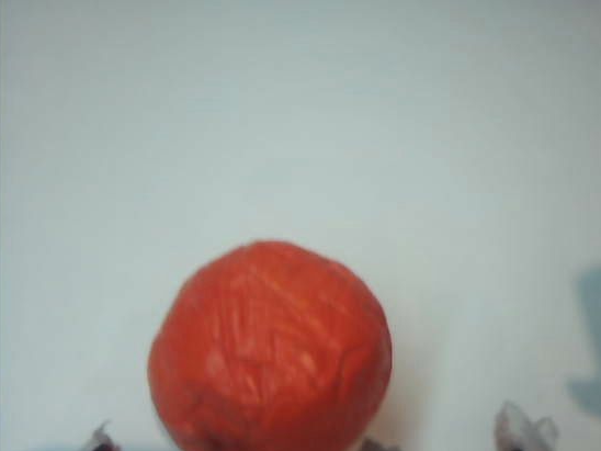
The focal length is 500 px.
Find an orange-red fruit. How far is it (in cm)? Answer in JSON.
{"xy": [270, 357], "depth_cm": 12.5}
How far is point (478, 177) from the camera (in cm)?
30.0
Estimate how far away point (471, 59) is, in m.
0.390
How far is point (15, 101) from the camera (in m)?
0.251
